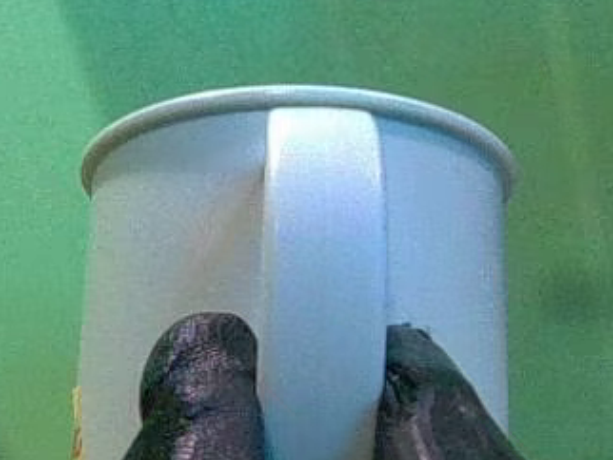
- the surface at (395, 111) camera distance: 109mm.
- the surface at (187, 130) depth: 113mm.
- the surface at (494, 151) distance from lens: 130mm.
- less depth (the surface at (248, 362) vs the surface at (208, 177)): The surface at (248, 362).
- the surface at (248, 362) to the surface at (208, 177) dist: 35mm.
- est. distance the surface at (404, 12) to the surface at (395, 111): 194mm.
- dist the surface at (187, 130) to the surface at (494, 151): 50mm.
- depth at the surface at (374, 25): 289mm.
